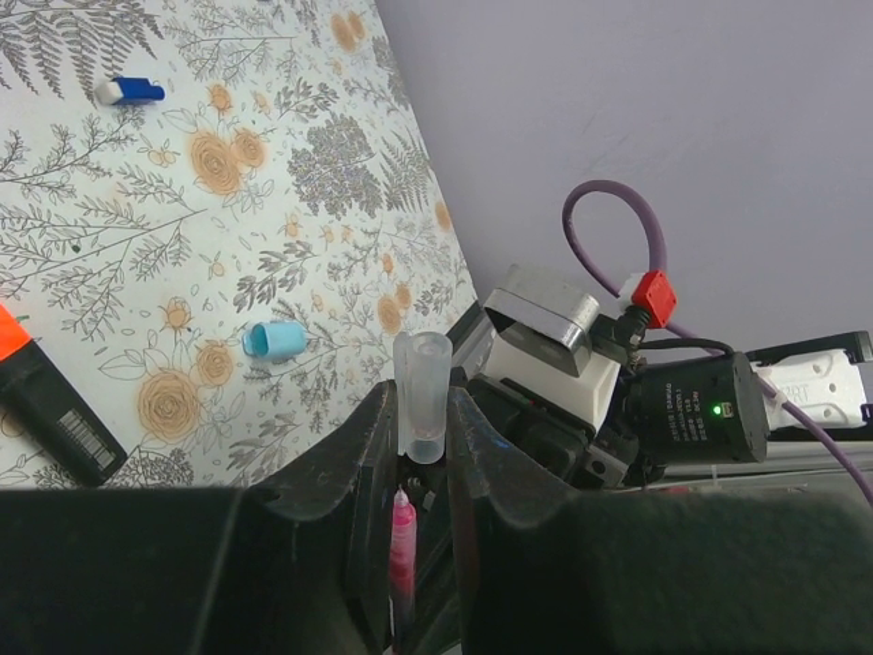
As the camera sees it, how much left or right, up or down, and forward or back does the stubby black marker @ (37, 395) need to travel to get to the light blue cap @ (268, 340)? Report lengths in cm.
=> right by 6.6 / up by 2.2 / forward by 12.5
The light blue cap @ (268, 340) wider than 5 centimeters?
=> no
